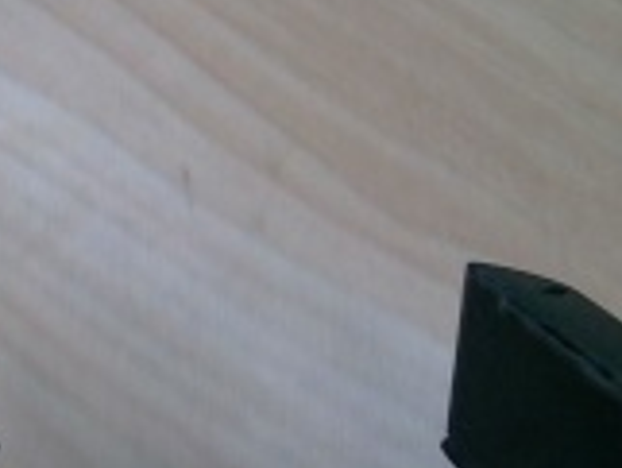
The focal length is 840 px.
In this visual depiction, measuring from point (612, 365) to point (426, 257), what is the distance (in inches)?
3.28

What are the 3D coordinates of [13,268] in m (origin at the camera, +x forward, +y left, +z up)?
(0.139, 0.051, -0.006)

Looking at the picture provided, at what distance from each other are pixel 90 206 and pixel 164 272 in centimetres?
1.9

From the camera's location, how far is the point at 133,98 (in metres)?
0.165

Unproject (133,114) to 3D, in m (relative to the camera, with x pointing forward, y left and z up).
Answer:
(0.163, 0.035, 0.024)

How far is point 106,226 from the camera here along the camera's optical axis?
5.84 inches

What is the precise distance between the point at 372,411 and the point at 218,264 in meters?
0.037

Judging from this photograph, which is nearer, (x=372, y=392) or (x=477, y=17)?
(x=372, y=392)

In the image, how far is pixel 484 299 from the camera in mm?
96

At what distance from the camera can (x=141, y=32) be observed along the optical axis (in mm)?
174

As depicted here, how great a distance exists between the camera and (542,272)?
16.8 cm

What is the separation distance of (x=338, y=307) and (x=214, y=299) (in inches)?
0.87

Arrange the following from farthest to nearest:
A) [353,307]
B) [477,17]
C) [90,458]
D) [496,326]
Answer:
[477,17] > [353,307] > [90,458] > [496,326]

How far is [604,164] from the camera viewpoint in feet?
0.612

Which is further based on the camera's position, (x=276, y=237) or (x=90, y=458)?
(x=276, y=237)

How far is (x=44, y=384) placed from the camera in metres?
0.130

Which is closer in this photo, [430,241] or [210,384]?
[210,384]

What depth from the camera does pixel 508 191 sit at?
6.94 inches

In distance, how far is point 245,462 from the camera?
0.133m

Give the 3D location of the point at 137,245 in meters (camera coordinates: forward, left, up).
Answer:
(0.148, 0.031, -0.002)

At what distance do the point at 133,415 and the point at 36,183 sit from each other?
0.048 meters

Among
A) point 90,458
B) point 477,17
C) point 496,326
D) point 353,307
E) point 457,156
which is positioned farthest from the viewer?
point 477,17
